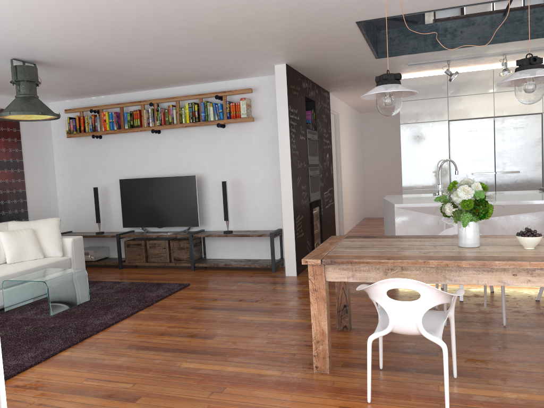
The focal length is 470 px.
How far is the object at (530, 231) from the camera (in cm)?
285.6
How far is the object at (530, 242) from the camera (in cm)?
285.9
